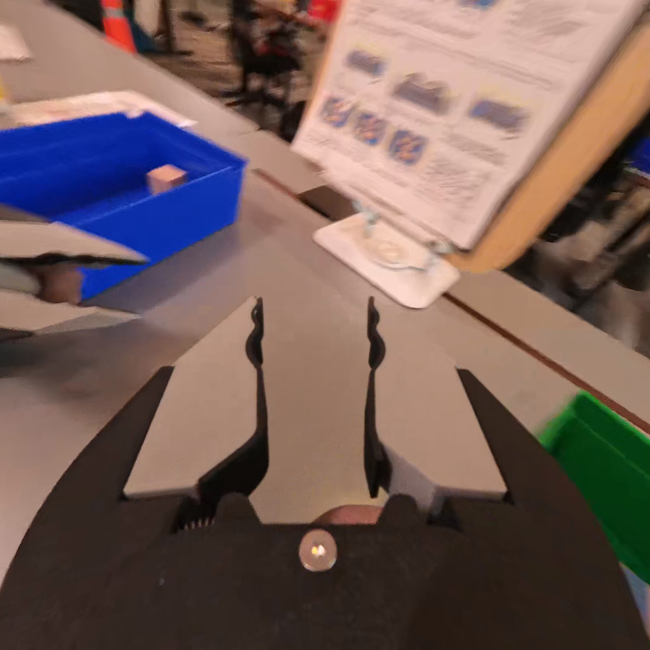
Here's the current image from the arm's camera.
Who's closer to the camera, the spot at pixel (x=377, y=373) or the spot at pixel (x=331, y=89)? Use a full sentence.
Of the spot at pixel (x=377, y=373) and the spot at pixel (x=331, y=89), the camera is closer to the spot at pixel (x=377, y=373).
Are the camera and the spot at pixel (x=321, y=465) more than 23 cm apart? Write 1 for yes and 0 for no.
1
The spot at pixel (x=648, y=54) or the spot at pixel (x=240, y=293): which one is nearer the camera? Use a full sentence.
From the camera's viewpoint, the closer of the spot at pixel (x=648, y=54) and the spot at pixel (x=240, y=293) is the spot at pixel (x=648, y=54).
i need the depth for the spot at pixel (x=89, y=254)
Report lengths in cm. Use a full sentence.
The spot at pixel (x=89, y=254) appears at a camera distance of 22.2 cm.
Report the depth value at the spot at pixel (x=221, y=337). Report lengths in cm. Use a full sentence.
The spot at pixel (x=221, y=337) has a depth from the camera of 10.4 cm.
Please determine how far apart the spot at pixel (x=377, y=373) and the spot at pixel (x=331, y=89) are. Report lengths in cm. Use a full sentence.
In the real scene, the spot at pixel (x=377, y=373) and the spot at pixel (x=331, y=89) are separated by 46.9 cm, point to point.
